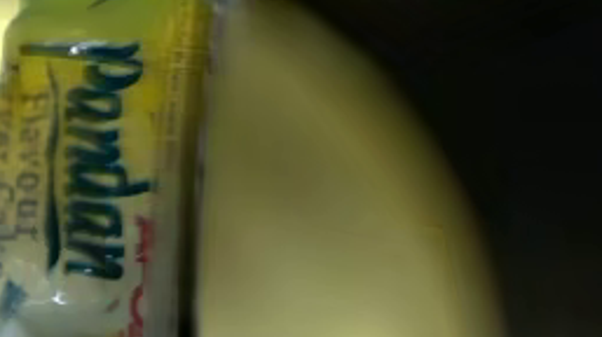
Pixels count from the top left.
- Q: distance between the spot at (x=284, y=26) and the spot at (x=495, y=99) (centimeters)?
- Approximately 5.4 centimeters.
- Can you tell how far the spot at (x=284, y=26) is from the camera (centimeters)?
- Approximately 19.9 centimeters.
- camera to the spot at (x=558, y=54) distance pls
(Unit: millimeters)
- Approximately 200 millimeters.
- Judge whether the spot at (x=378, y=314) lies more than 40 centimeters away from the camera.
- No.
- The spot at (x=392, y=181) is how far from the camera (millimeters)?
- Approximately 184 millimeters.
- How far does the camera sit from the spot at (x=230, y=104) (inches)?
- Approximately 7.1 inches.
